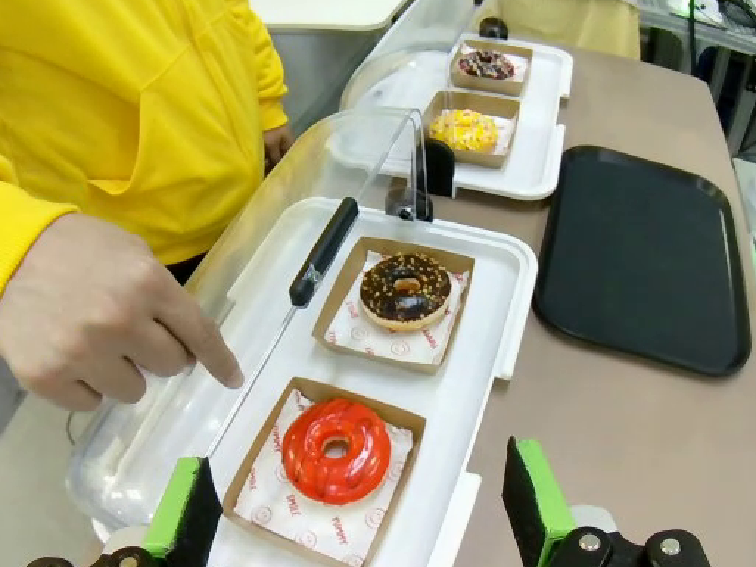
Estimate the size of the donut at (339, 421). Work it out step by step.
Actual size: about 8.8 cm
Edges: (283, 452), (389, 452)
Size in pixels = 389 - 283 = 106 px
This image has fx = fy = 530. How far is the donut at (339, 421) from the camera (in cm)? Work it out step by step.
Distance from the camera = focal length * actual size / size in pixels = 530 * 8.8 / 106 = 44.0 cm
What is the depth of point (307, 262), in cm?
33.2
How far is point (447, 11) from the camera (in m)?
0.696
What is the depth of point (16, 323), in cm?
23.5
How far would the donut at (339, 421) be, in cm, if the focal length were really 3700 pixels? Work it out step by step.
Distance from the camera = focal length * actual size / size in pixels = 3700 * 8.8 / 106 = 307.2 cm
